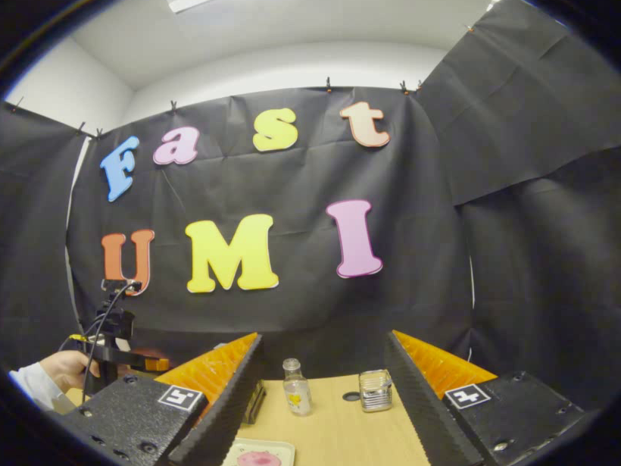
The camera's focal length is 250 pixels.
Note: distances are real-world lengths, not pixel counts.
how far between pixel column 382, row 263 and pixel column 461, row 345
0.502 m
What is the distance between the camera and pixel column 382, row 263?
0.822 m
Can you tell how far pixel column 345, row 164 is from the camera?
0.901 m
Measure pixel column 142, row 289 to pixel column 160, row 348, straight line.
0.279 m
